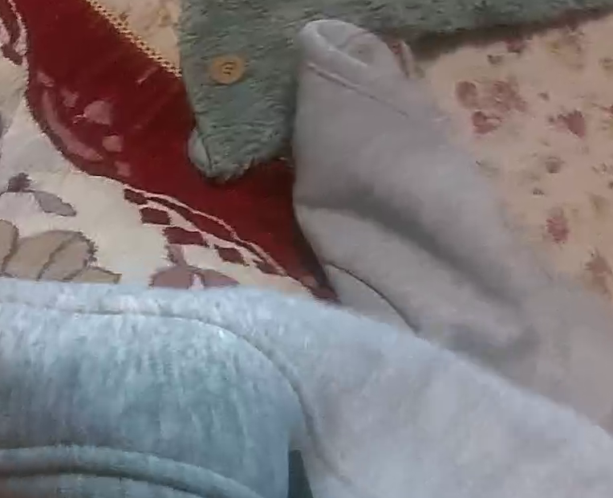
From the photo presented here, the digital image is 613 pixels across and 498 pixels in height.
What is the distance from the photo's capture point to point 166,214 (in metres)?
0.343

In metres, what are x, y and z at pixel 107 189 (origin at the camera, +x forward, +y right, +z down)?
(0.332, -0.140, -0.046)

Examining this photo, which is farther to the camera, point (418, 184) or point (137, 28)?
point (137, 28)

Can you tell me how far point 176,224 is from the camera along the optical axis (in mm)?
341

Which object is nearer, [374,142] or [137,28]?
[374,142]

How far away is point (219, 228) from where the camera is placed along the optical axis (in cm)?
36.3

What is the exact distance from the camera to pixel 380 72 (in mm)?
318

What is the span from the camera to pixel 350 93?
30.6 centimetres

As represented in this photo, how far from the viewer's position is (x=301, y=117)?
1.056 feet

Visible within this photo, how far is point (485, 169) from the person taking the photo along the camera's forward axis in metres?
0.415

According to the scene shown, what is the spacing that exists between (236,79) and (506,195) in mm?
249

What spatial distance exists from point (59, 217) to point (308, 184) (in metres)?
0.168

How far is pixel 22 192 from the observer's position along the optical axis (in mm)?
282

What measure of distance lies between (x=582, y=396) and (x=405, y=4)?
1.101 ft

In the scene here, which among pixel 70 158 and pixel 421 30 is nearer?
pixel 70 158

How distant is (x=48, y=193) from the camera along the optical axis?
0.295m

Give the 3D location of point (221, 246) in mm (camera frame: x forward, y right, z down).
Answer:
(335, -58, -2)

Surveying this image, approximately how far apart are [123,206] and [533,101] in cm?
37.3

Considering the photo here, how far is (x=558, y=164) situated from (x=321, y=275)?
0.257 meters

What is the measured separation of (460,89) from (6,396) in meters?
0.436

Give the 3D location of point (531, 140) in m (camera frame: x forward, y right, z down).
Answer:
(0.420, 0.210, -0.106)
